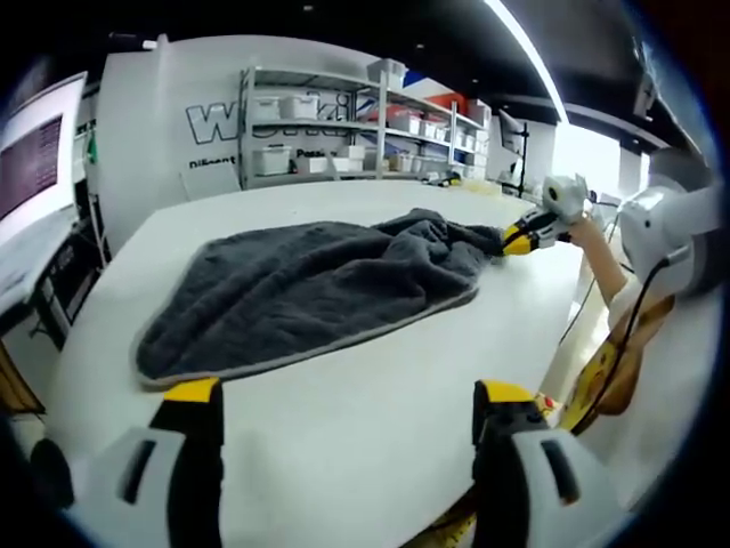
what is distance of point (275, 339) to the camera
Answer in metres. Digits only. 0.19
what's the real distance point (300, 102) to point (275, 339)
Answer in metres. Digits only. 2.43
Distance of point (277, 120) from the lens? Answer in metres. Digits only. 1.85
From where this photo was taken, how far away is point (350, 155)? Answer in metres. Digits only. 2.63
